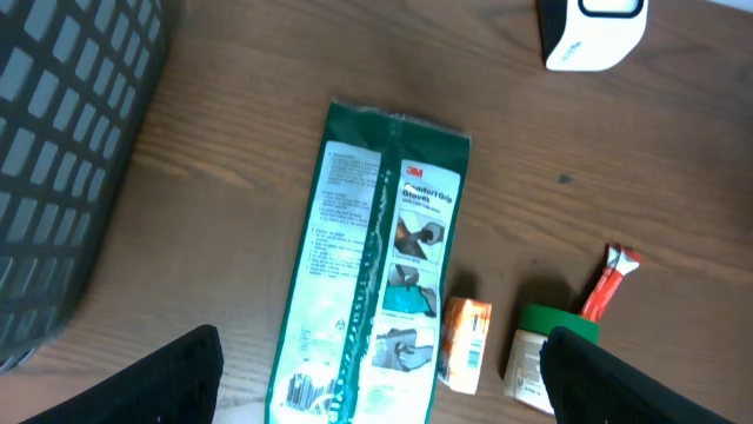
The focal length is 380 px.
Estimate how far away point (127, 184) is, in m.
0.352
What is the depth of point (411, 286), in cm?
32.3
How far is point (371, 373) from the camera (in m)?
0.310
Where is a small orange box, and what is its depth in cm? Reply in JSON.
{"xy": [466, 312], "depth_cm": 32.2}
